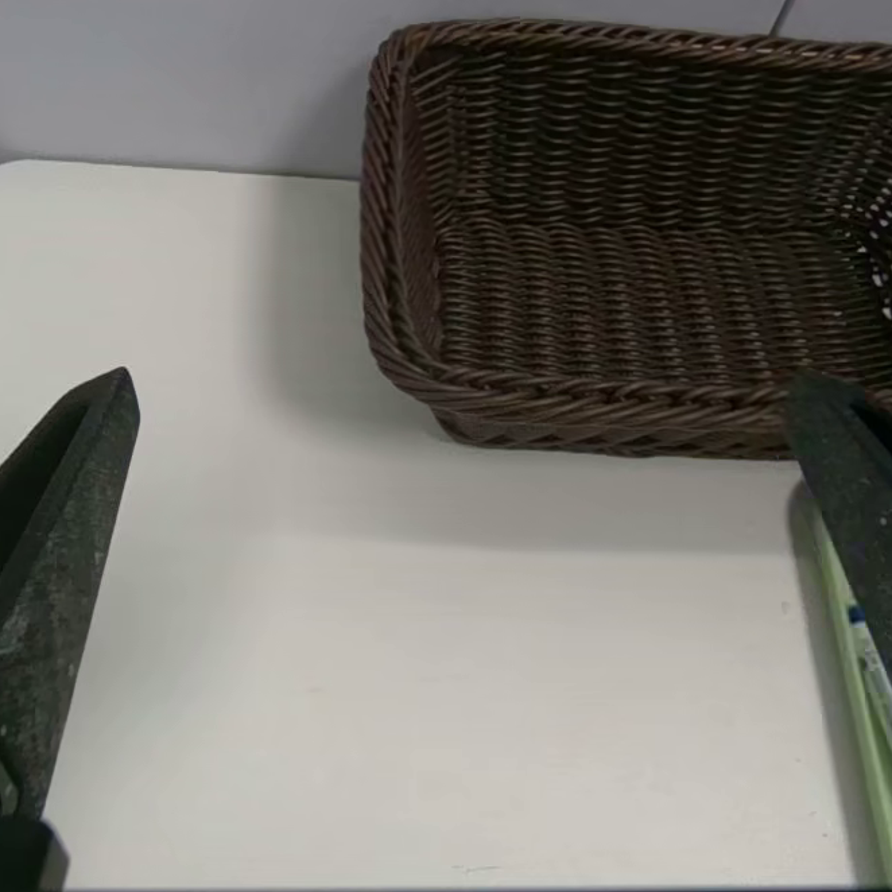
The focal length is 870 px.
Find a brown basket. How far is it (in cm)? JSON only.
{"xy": [687, 212], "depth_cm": 45.5}
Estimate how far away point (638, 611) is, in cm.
36.5
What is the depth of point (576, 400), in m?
0.302
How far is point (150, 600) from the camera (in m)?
0.360
